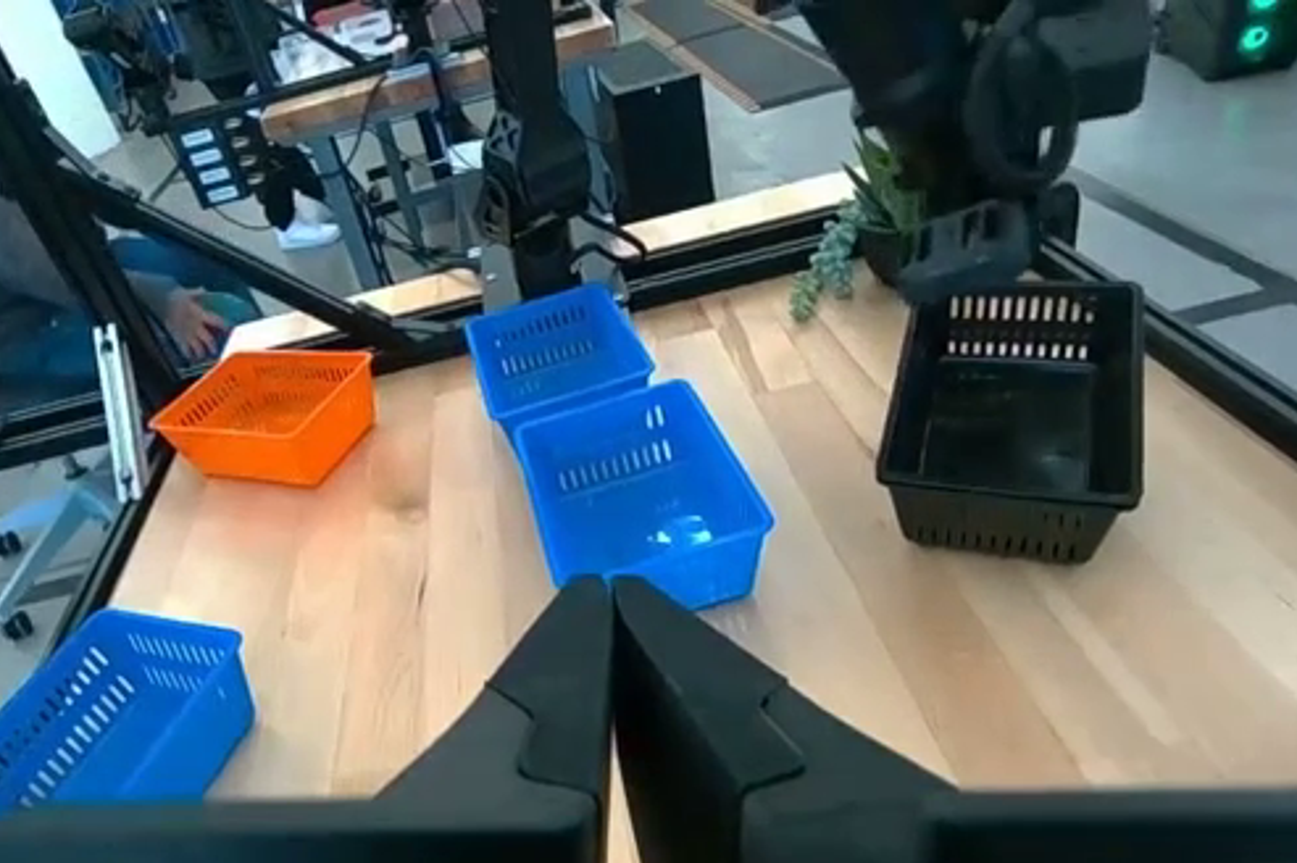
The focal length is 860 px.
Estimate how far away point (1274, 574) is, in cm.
39.8
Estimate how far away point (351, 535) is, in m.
0.589
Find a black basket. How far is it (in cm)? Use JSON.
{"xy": [1008, 451], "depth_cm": 47.8}
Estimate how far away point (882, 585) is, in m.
0.446
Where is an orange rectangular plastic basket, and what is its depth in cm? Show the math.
Pixel: (243, 403)
Edges: (153, 419), (372, 419)
Apparent size = 372 - 153 = 219 px
Physical size: about 17.1 cm
Distance from the camera = focal length * physical size / apparent size = 860 * 17.1 / 219 = 67.2 cm
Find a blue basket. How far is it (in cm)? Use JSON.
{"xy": [653, 511], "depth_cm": 53.1}
